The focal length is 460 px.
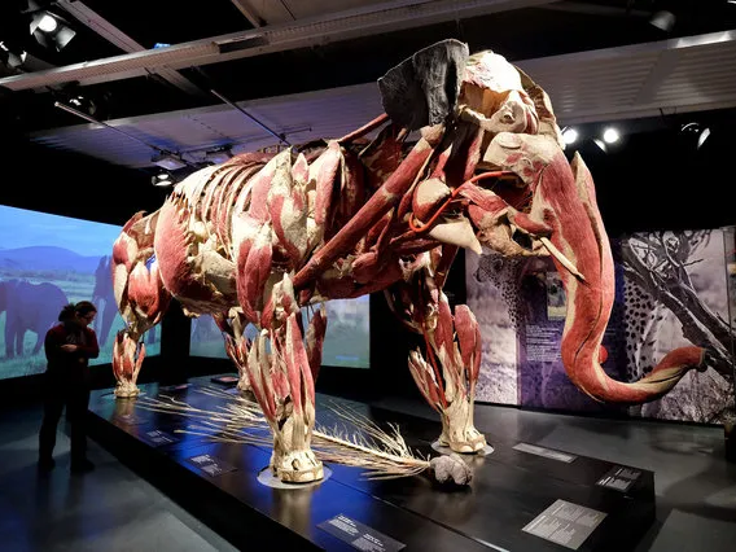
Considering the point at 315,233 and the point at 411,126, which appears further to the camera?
the point at 315,233

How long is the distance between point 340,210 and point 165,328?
21.4 ft

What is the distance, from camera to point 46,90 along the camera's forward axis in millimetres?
4665

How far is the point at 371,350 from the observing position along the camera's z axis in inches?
263

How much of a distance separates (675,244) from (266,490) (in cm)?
479

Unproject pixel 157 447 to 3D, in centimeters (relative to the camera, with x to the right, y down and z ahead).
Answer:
(-142, 116, 317)

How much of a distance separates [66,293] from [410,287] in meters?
5.46

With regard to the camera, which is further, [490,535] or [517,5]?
[517,5]

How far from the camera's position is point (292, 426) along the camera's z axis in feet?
7.85

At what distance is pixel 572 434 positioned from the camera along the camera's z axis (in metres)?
4.45

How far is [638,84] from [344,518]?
3973 mm

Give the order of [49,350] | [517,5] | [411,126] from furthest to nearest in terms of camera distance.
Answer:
[49,350] > [517,5] > [411,126]

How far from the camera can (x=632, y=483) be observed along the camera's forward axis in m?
2.38

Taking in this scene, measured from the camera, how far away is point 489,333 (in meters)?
5.71

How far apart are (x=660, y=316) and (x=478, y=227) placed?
13.9 feet

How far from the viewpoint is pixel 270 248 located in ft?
7.82

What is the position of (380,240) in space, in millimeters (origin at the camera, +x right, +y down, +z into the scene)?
(58, -167, 2181)

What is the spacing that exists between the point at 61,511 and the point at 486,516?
2.51 m

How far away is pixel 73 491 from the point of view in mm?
3103

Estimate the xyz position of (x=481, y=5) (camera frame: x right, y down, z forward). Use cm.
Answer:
(73, -174, 297)

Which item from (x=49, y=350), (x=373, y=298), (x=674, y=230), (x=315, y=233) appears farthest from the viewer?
(x=373, y=298)

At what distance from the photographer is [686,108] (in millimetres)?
4328

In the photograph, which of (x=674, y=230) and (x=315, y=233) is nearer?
(x=315, y=233)
